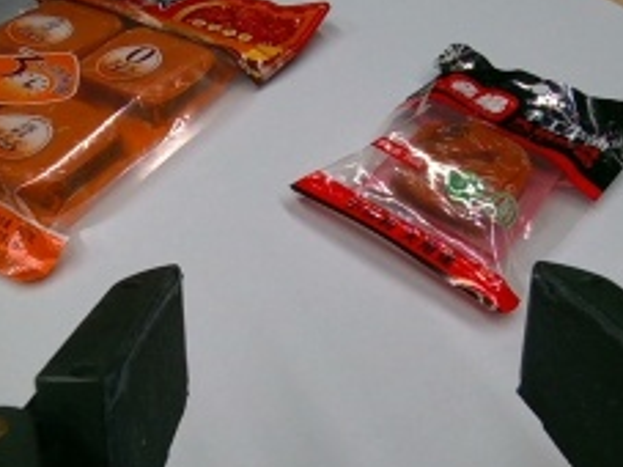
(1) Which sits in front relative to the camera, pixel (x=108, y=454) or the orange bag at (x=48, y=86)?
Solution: Pixel (x=108, y=454).
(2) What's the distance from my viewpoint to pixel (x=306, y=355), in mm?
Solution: 224 millimeters.
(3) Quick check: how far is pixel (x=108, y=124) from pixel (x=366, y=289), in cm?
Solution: 15.2 centimeters.
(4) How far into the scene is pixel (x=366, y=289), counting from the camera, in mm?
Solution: 246 millimeters.
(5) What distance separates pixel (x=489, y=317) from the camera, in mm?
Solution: 237 millimeters.
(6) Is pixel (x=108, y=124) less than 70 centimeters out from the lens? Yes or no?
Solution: Yes.
